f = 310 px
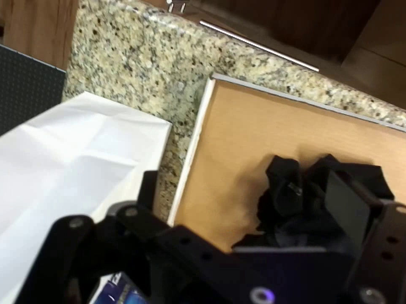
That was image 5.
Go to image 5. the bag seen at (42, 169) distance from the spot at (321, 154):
0.365 m
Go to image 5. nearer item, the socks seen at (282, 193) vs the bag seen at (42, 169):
The bag
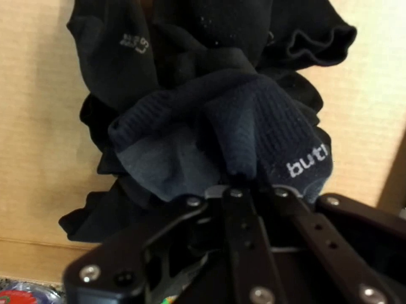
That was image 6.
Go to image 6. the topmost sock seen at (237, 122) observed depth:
0.142 m
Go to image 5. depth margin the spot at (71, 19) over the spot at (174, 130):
0.753 m
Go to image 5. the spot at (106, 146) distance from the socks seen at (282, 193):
0.262 m
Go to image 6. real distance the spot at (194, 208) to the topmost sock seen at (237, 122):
0.047 m
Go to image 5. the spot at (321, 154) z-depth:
0.457 m
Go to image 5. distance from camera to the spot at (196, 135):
0.442 m
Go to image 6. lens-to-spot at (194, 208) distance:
0.117 m
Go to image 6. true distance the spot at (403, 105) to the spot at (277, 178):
0.152 m
